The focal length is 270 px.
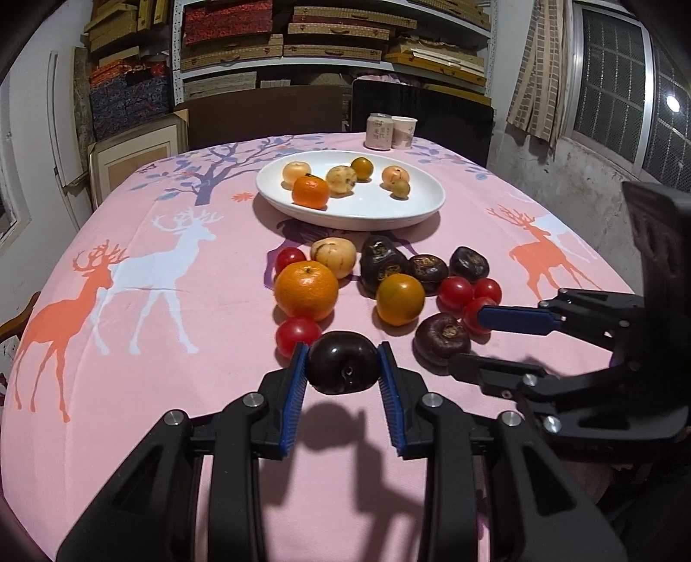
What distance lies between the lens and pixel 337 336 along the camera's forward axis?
11.2cm

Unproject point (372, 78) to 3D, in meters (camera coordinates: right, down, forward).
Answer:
(0.177, -1.166, 1.167)

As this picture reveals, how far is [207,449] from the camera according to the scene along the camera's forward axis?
6.3cm

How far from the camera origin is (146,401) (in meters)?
0.13

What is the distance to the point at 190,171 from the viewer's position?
44.6 centimetres

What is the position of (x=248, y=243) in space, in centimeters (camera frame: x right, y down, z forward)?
(-9.9, -4.4, 27.1)

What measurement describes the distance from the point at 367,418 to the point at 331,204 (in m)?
0.26

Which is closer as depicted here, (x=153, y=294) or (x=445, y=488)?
(x=445, y=488)

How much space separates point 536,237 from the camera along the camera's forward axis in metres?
0.34

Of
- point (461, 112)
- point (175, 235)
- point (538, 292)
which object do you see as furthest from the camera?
point (461, 112)

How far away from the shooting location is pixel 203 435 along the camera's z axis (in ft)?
0.21

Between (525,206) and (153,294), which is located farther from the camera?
(525,206)

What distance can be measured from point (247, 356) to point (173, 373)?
0.189 ft

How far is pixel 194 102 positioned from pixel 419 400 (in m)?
1.54

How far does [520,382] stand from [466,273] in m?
0.15

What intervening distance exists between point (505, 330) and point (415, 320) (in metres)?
0.07

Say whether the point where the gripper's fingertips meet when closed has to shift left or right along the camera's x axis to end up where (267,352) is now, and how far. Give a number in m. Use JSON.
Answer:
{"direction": "left", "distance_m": 0.052}

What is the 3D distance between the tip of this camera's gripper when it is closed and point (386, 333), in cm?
7.4

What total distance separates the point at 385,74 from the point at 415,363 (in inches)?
64.61

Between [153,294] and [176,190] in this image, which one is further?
[176,190]

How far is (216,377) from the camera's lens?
0.514 feet

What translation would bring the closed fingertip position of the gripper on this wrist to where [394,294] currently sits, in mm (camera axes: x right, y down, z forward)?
(37, -28, 55)

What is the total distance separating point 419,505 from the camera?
104 mm

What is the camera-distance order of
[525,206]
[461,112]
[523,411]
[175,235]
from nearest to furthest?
[523,411] → [175,235] → [525,206] → [461,112]

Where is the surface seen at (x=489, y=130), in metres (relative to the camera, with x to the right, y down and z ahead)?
(1.012, -1.055, 1.381)

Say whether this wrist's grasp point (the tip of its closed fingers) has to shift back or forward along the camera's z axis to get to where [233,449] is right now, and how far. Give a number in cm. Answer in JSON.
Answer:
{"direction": "back", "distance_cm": 7.5}

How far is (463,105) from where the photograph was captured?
4.060 feet
